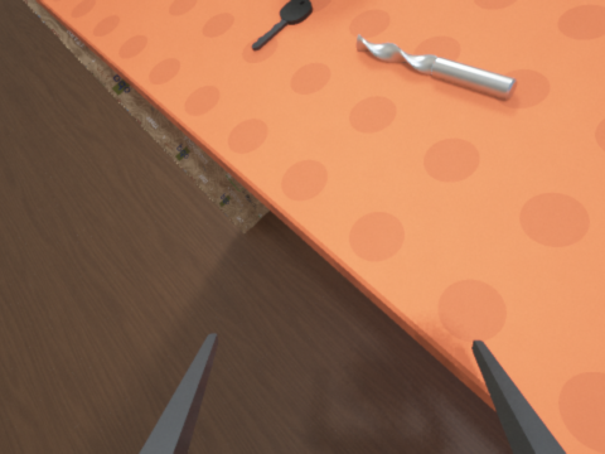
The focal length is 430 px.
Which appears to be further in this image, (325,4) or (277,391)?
(277,391)

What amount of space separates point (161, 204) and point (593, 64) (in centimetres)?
114.3

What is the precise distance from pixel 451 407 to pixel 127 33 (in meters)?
0.755

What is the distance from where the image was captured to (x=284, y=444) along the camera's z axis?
831mm

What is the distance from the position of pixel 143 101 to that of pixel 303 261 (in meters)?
0.481

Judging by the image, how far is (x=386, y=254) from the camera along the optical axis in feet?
0.686

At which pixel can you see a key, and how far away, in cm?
(288, 17), 31.4 cm

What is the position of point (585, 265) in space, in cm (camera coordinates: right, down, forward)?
(11.8, 1.6, 17.9)

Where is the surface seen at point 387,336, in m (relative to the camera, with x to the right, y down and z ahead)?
(0.171, 0.219, 0.864)

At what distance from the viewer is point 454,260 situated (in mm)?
197

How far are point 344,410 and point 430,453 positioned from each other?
16.7cm

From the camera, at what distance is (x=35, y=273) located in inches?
49.44

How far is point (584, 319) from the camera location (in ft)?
0.557

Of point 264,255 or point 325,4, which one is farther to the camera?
point 264,255

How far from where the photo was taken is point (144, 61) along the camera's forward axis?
35.2 cm

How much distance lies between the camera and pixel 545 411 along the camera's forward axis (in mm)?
160

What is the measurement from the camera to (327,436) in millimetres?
813
